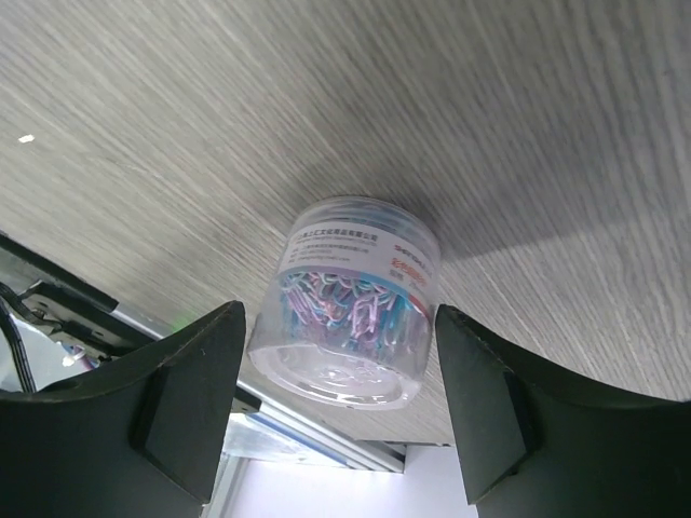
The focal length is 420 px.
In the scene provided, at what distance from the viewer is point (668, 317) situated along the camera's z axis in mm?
160

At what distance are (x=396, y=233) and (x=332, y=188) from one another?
2.8cm

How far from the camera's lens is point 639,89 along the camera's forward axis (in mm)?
96

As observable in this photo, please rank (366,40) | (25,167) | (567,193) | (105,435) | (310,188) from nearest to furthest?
1. (105,435)
2. (366,40)
3. (567,193)
4. (310,188)
5. (25,167)

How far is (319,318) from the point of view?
0.12 metres

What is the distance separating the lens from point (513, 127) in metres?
0.11

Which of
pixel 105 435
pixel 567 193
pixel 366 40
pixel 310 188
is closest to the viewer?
pixel 105 435

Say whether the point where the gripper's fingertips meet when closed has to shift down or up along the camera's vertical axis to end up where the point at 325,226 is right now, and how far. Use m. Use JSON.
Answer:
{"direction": "up", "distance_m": 0.028}

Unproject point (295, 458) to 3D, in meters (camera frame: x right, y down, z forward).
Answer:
(-0.068, 0.260, 0.548)

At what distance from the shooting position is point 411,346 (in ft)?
0.40

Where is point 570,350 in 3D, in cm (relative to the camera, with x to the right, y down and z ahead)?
(10.4, 4.3, 19.5)

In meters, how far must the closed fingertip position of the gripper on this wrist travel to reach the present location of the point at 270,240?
0.05

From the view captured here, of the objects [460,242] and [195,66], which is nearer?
[195,66]

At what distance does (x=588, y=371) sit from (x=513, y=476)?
0.511 feet

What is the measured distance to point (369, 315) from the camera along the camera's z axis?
4.70 inches

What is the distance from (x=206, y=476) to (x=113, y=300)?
205mm

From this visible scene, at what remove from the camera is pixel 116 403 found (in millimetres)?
66

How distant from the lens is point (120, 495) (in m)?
0.07

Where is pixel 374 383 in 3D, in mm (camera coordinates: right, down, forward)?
(8, 38, 128)

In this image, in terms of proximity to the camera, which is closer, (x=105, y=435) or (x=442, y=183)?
(x=105, y=435)

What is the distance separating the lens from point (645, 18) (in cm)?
8.5

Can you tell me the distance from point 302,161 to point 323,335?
5.7 cm

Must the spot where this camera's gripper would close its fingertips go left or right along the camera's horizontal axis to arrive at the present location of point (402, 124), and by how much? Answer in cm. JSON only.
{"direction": "right", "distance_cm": 1.8}

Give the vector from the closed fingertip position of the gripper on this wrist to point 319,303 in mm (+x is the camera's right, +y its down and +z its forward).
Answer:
(-5, -5, -28)

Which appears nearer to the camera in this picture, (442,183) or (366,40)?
(366,40)

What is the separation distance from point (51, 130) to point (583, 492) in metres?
0.19

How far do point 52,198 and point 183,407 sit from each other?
14.9 centimetres
